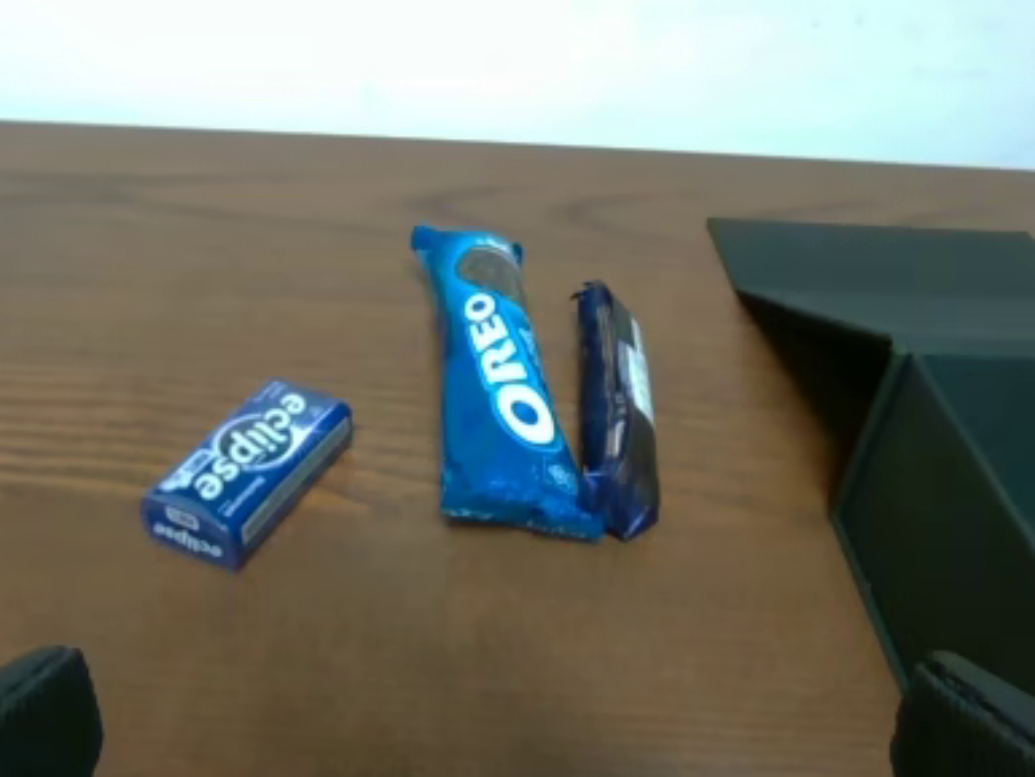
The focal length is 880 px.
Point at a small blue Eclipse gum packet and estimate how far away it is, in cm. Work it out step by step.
Pixel: (224, 498)
Endpoints: (179, 547), (314, 394)
Apparent span = √((314 − 179)² + (547 − 394)²) = 204 px
Physical span ≈ 7.5 cm
Distance = focal length × physical span ÷ apparent span = 880 × 7.5 ÷ 204 = 32.4 cm
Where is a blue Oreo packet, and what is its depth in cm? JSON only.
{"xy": [512, 479], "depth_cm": 30.0}
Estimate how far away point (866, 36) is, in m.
0.592
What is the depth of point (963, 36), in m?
0.592
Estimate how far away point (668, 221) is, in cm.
52.3
